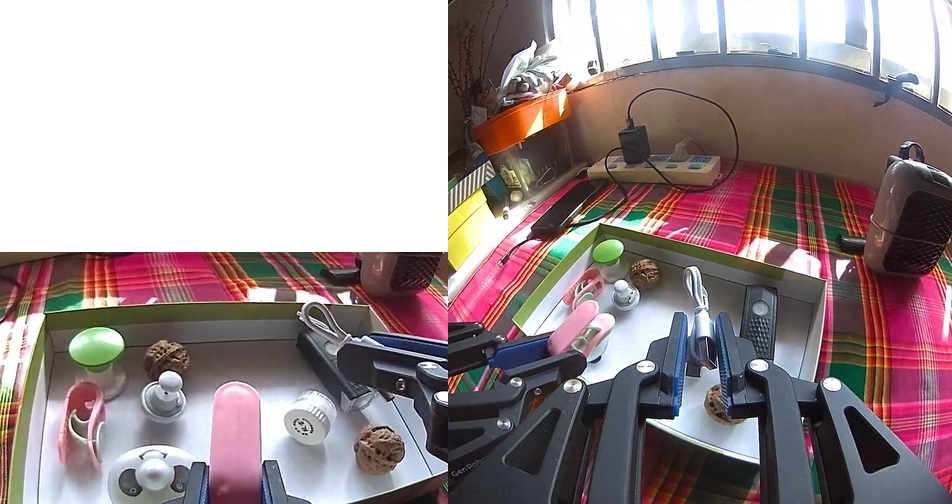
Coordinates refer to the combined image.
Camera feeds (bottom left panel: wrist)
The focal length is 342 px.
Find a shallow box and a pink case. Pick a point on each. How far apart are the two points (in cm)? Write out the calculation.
Shallow box: pixel (25, 396), depth: about 14.9 cm
Pink case: pixel (233, 443), depth: about 11.5 cm
Offset across the image: about 10.5 cm
Depth offset = 14.9 - 11.5 = 3.4 cm
Straight-line distance = sqrt(offset across the image^2 + depth offset^2) = sqrt(10.5^2 + 3.4^2) = 11.0 cm
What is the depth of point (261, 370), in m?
0.233
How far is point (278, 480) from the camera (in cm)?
10.6
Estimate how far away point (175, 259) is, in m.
0.331
